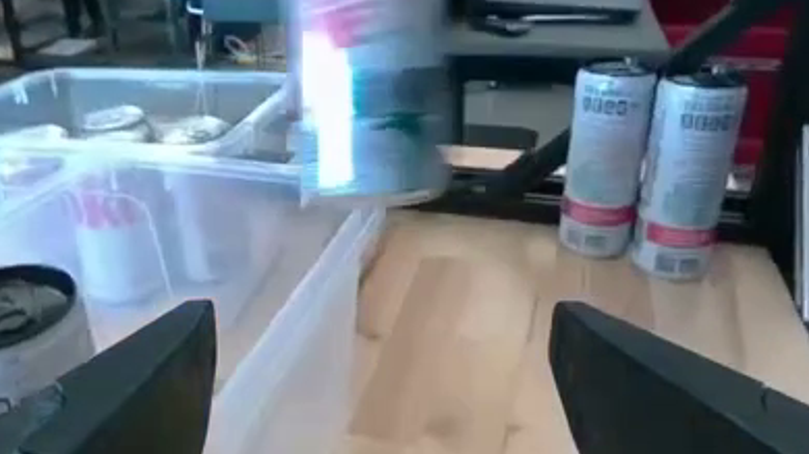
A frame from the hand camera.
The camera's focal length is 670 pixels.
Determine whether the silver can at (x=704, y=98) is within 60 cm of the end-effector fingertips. Yes.
